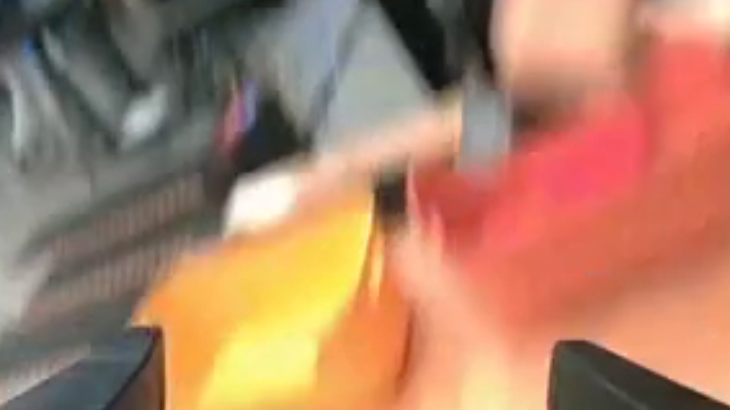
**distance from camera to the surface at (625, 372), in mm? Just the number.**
95

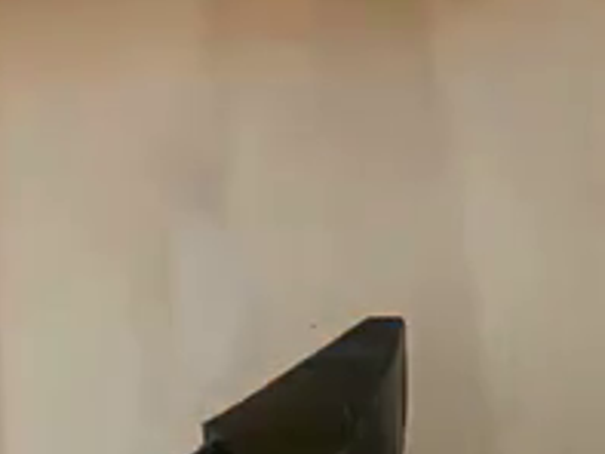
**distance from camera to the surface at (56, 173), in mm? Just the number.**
221

